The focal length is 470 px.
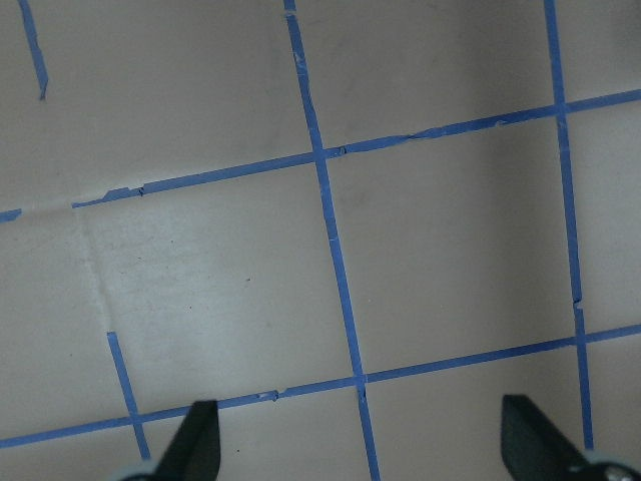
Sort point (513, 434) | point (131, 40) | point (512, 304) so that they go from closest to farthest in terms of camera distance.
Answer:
point (513, 434) → point (131, 40) → point (512, 304)

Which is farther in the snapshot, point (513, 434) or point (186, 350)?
point (186, 350)

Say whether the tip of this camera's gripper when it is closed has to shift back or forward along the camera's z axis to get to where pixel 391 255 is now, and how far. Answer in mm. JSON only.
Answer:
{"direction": "forward", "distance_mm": 317}

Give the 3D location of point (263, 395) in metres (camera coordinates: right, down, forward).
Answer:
(-0.063, 0.167, 0.503)

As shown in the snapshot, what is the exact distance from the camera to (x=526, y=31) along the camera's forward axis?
439 mm

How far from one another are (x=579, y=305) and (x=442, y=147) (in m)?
0.22

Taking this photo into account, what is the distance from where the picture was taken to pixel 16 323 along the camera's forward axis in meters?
0.49

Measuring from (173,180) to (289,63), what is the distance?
16.1cm

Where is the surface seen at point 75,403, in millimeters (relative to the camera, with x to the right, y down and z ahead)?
(-268, 177, 504)

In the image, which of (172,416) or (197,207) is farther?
(172,416)

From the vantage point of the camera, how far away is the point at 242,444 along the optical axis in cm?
51.4

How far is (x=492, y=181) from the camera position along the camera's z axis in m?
0.47

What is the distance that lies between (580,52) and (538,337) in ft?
0.94

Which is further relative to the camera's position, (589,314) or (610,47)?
(589,314)

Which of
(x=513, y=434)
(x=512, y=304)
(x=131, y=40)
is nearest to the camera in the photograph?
(x=513, y=434)

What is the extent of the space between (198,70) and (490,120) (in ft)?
0.94

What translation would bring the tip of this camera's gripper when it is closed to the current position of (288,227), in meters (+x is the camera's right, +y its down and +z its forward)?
(-0.046, -0.070, 0.311)

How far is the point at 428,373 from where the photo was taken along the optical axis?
500 mm

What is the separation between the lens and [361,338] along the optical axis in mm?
493

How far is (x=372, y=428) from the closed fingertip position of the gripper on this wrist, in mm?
384

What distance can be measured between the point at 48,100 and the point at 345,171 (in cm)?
29.5

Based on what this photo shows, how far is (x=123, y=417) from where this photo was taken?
0.51m

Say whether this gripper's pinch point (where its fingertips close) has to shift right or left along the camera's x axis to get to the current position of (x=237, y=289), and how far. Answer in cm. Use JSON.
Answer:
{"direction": "left", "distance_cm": 9.9}

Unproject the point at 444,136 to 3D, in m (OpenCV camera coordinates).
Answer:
(0.119, -0.102, 0.456)

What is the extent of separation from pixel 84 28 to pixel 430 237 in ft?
1.28

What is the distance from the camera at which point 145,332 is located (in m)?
0.49

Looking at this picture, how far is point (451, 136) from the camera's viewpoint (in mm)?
456
